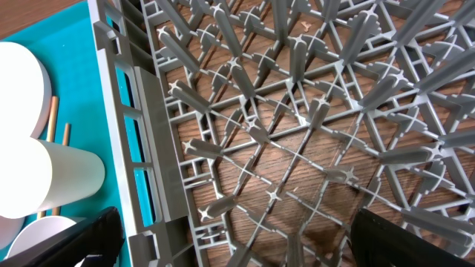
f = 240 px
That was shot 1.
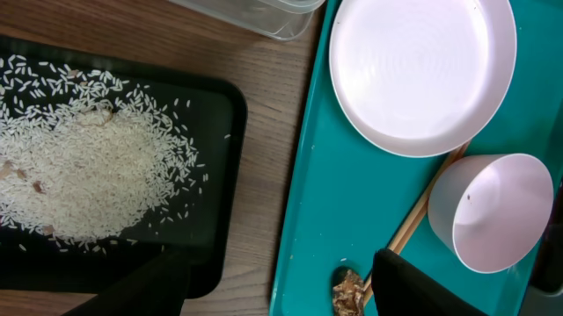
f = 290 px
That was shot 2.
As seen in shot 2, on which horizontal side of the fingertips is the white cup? right
